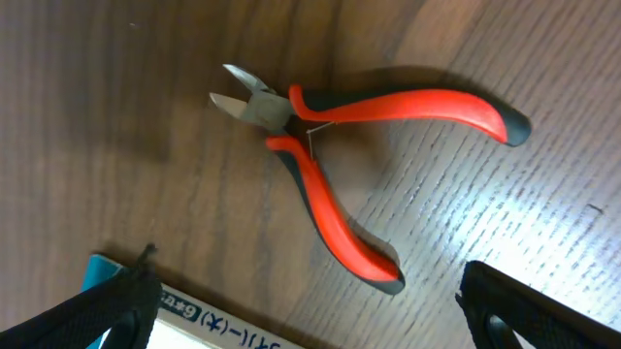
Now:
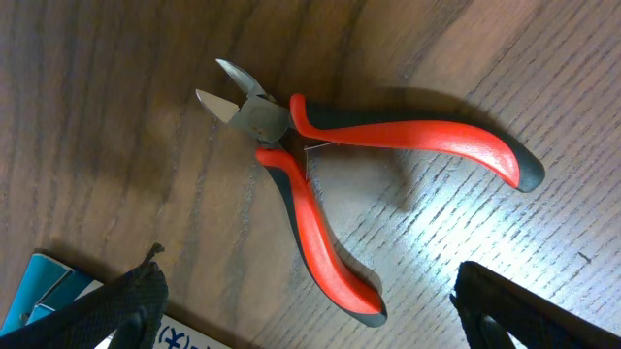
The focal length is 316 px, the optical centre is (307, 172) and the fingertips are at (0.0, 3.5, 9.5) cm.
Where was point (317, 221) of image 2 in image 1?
[328, 199]
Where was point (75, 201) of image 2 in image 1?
[120, 205]
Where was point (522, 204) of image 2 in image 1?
[520, 161]
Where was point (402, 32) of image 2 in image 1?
[379, 20]
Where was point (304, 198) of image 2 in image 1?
[312, 177]
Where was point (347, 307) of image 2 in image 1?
[366, 277]
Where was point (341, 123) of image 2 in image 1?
[334, 104]
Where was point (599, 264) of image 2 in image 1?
[612, 214]
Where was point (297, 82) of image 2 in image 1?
[294, 75]
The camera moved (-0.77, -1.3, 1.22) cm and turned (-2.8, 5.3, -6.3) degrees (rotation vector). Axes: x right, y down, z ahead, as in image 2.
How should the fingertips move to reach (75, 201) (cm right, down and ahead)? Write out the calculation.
Match in image 1: (120, 205)
Lens distortion: small
With the camera's turn undone = (120, 205) rotated by (2.8, -5.3, 6.3) degrees = (77, 167)
Shift in y = 167 - 201 = -34 px
Pixels from centre = 167 - 172 = -5 px
Depth = (focal length · move down - pixels from centre · move ahead) / shift = (316 · (-1.3) - (-5) · 1.22) / (-34) = (-410.8 - (-6.1)) / (-34) = -404.7 / (-34) = 11.9 cm
Right of the camera ≈ -8.9 cm
Down from the camera ≈ 1.1 cm
Offset = (right, down, depth) - fingertips = (-8.9, 1.1, 11.9) - (0.0, 3.5, 9.5) = (-8.9, -2.4, 2.4) cm
Would closing now pinch that exact spot? no
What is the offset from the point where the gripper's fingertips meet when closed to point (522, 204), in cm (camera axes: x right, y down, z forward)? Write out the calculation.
Match in image 1: (520, 161)
Lens distortion: small
With the camera's turn undone = (520, 161) rotated by (2.8, -5.3, 6.3) degrees = (481, 167)
Shift in x = 481 - 522 = -41 px
Pixels from centre = 481 - 307 = 174 px
Depth = (focal length · move right - pixels from centre · move ahead) / shift = (316 · (-0.77) - 174 · 1.22) / (-41) = (-243.32 - 212.28) / (-41) = -455.6 / (-41) = 11.1 cm
Right of the camera = (x - centre x) · depth / focal length = (522 - 307) · 11.1 / 316 = 7.6 cm
Down from the camera = (y - centre y) · depth / focal length = (204 - 172) · 11.1 / 316 = 1.1 cm
Offset = (right, down, depth) - fingertips = (7.6, 1.1, 11.1) - (0.0, 3.5, 9.5) = (7.6, -2.4, 1.6) cm
Would closing now pinch that exact spot? no
